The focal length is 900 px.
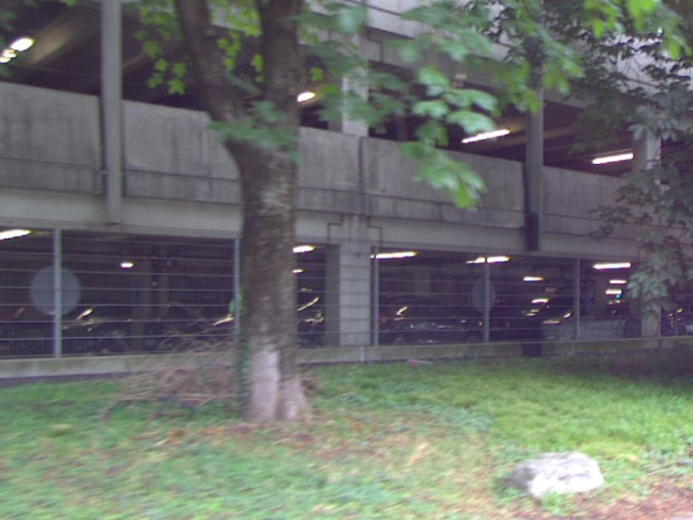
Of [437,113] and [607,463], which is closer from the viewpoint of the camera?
[437,113]

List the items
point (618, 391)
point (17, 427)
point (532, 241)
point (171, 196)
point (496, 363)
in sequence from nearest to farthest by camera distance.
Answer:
1. point (17, 427)
2. point (618, 391)
3. point (171, 196)
4. point (496, 363)
5. point (532, 241)

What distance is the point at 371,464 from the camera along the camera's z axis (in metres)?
6.51

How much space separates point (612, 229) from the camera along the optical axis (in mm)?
17756

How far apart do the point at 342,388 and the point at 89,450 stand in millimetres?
3057

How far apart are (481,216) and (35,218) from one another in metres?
7.47

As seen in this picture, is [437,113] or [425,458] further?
[425,458]

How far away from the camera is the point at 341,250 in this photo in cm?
1407

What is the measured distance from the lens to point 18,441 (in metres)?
6.94

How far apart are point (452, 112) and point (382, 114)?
2.01 feet

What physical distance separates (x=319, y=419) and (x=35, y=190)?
5.43 meters

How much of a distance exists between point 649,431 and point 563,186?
9.35 m

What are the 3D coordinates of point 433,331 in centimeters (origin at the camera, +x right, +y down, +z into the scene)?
(146, 116, 1506)

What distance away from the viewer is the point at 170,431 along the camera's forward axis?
285 inches

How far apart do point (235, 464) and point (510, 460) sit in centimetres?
223

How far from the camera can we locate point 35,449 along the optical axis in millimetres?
6502

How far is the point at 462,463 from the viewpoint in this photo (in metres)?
6.86

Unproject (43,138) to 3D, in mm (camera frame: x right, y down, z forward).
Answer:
(-3638, -1385, 11263)

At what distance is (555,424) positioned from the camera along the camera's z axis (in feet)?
26.5

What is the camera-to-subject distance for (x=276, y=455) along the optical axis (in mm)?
6729

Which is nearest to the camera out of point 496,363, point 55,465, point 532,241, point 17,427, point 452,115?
point 452,115

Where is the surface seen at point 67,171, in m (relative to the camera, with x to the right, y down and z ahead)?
(-3.39, -1.02, 11.39)

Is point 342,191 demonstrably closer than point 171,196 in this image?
No
